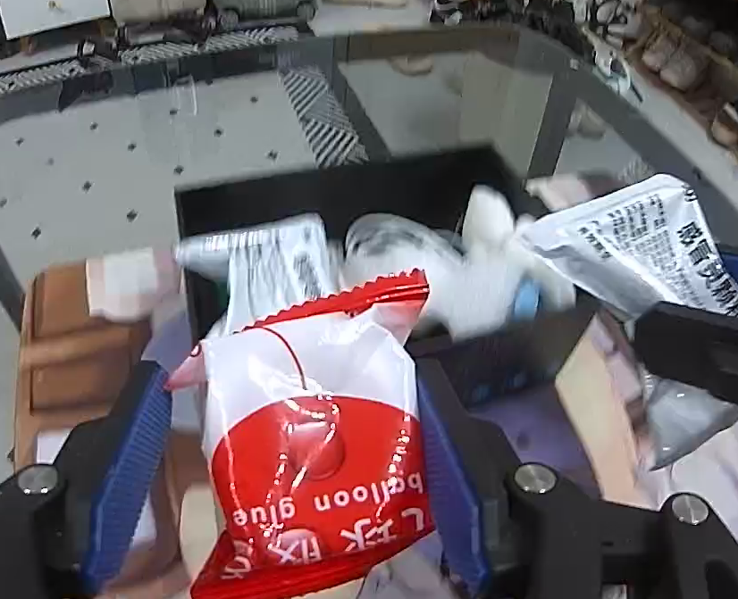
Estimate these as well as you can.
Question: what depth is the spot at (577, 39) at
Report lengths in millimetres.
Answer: Roughly 940 mm

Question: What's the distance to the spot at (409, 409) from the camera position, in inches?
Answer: Roughly 4.4 in

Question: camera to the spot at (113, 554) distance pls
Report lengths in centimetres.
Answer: Roughly 7.3 cm

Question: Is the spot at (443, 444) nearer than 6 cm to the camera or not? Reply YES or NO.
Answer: NO

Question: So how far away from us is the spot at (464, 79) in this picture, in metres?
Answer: Roughly 0.582 m

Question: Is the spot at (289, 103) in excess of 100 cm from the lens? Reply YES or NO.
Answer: NO

